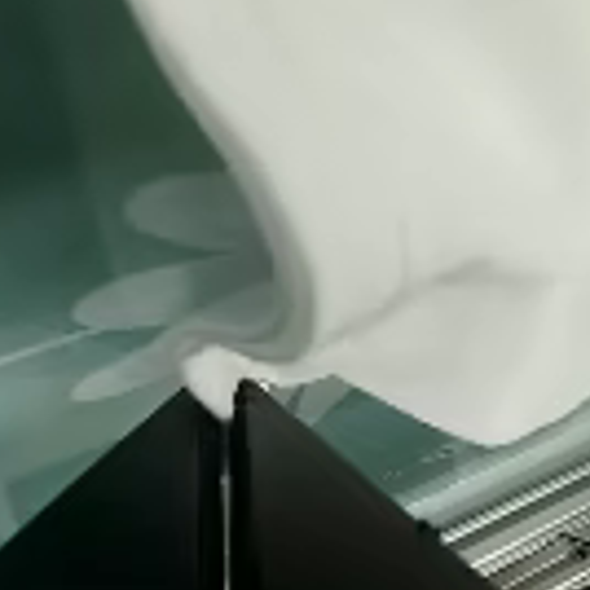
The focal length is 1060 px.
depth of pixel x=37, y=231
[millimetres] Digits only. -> 143
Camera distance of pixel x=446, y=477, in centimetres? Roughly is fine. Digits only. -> 33
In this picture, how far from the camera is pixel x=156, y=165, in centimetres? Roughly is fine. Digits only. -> 14
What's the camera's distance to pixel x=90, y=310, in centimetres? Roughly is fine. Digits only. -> 16
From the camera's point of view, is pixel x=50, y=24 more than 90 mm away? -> yes
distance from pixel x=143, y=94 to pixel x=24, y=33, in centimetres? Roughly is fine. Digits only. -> 2
